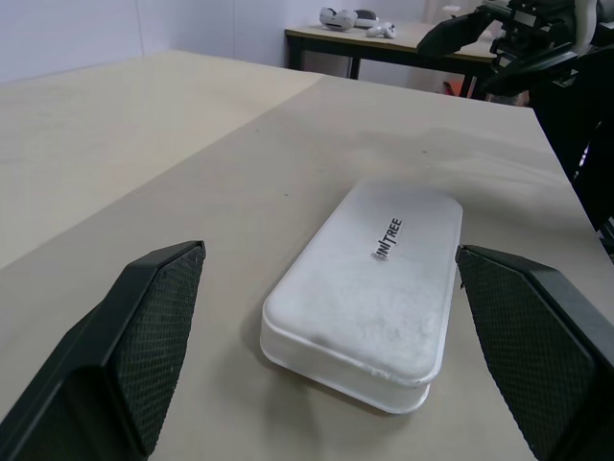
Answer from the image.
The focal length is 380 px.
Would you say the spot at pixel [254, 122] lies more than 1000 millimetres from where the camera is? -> No.
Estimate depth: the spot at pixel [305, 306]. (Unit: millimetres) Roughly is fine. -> 173 millimetres.
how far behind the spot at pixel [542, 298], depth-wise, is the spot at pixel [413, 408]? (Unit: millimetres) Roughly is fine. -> 91 millimetres.
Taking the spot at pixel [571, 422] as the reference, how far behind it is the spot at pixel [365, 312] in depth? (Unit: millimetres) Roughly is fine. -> 112 millimetres.
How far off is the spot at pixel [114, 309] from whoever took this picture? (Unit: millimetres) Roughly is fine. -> 64 millimetres.
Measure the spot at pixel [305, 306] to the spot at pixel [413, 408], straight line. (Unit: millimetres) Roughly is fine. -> 63 millimetres.
